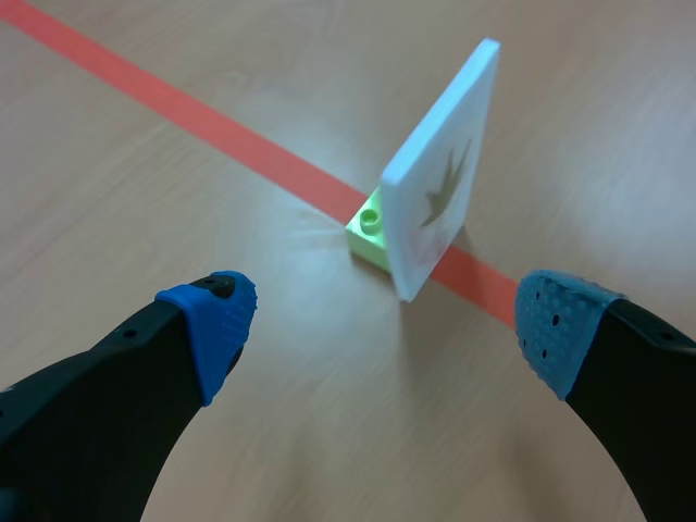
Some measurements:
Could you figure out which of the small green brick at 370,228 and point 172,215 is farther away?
point 172,215
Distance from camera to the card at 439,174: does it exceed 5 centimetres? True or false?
True.
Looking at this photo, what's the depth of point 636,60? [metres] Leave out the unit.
0.238
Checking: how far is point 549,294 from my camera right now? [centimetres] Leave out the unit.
10.9
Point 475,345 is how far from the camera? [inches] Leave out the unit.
6.8
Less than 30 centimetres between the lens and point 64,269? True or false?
True.
